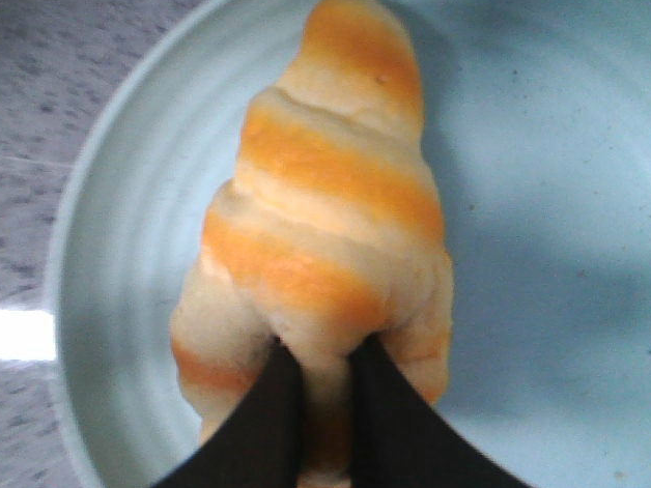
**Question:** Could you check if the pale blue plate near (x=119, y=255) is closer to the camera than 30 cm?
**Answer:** Yes

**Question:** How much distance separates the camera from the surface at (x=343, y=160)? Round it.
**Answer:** 11 cm

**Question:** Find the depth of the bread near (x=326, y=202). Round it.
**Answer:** 11 cm

